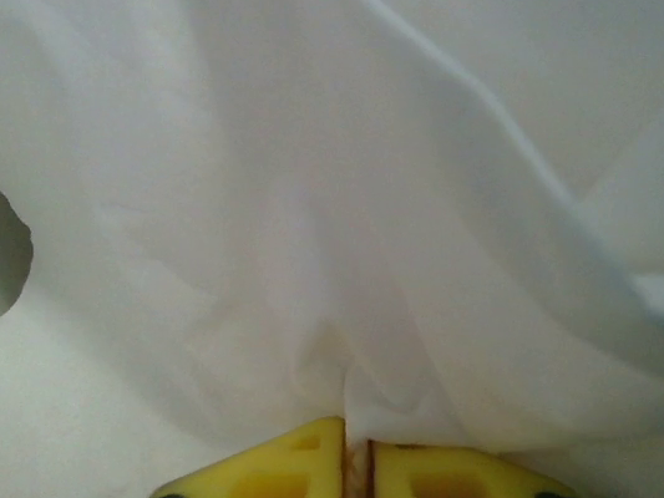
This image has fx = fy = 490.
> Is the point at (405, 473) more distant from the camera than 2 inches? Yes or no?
Yes
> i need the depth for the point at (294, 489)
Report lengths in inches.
About 2.7 inches
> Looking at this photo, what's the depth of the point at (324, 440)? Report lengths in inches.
About 3.1 inches
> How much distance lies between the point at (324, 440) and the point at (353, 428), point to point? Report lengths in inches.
About 0.2 inches
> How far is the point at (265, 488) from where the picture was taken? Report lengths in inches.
About 2.8 inches
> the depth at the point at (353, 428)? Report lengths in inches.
About 3.1 inches
